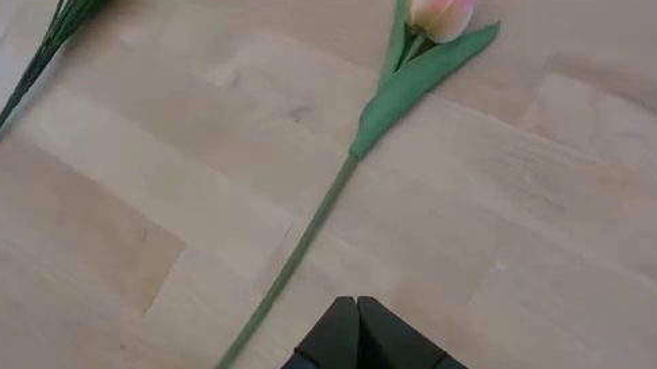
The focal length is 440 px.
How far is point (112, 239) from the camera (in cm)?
27.1
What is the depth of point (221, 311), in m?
0.241
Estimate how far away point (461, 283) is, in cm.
21.1
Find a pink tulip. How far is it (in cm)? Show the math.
Pixel: (440, 11)
Edges: (406, 16), (471, 16)
Size in pixels = 471 - 406 = 65 px
Actual size ≈ 3.2 cm
Distance from the camera = focal length · actual size / size in pixels = 440 · 3.2 / 65 = 21.7 cm
